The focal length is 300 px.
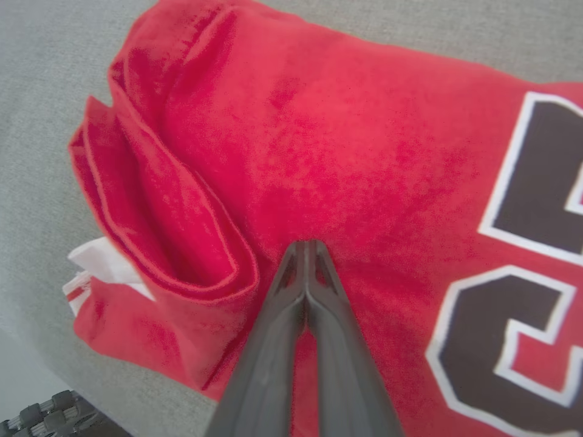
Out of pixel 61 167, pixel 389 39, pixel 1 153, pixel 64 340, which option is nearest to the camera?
pixel 389 39

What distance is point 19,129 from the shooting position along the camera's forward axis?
0.211 metres

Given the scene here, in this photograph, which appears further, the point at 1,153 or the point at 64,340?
the point at 1,153

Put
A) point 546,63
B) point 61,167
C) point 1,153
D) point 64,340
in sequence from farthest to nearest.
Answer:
point 1,153, point 61,167, point 64,340, point 546,63

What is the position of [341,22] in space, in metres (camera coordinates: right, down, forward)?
(0.025, -0.099, 0.153)

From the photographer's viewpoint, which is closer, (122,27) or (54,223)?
(54,223)

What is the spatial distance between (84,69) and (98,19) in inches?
1.69

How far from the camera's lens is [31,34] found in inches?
9.49

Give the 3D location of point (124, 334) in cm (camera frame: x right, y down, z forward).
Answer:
(-7.9, 5.5, 14.2)

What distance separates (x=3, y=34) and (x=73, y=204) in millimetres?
203

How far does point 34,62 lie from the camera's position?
8.95 inches

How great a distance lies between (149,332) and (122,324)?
0.60 inches

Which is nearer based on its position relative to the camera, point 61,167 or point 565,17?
point 565,17

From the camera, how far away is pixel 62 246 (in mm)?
174

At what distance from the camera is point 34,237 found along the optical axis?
185 millimetres

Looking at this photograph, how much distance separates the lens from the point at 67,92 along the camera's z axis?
0.664 feet

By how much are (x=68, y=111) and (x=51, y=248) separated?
8.7 cm

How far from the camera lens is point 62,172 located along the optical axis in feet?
0.611

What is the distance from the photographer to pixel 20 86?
0.225 metres

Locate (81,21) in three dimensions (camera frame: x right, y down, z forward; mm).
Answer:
(-147, -138, 222)

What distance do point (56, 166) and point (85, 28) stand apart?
104 mm

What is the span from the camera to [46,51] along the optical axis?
22.6 cm

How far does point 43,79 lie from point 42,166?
0.069 m
